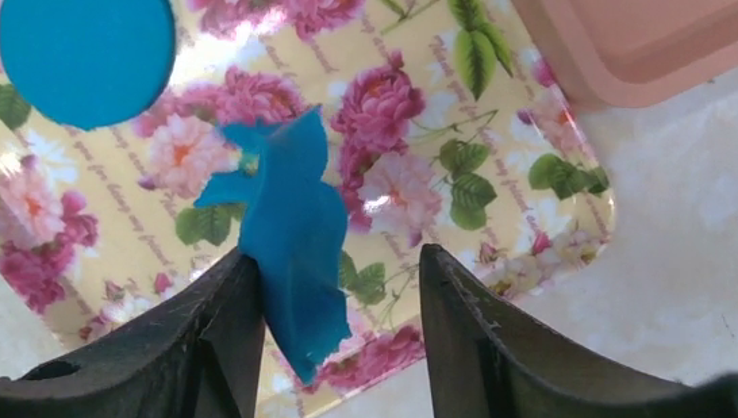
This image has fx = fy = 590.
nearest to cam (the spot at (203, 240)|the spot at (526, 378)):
The spot at (526, 378)
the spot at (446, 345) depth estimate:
0.111 metres
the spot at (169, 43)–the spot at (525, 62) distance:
0.127 metres
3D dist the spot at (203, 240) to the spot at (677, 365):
0.208 metres
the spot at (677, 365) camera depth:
0.257 metres
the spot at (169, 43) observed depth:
0.205 metres
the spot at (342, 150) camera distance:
0.222 metres
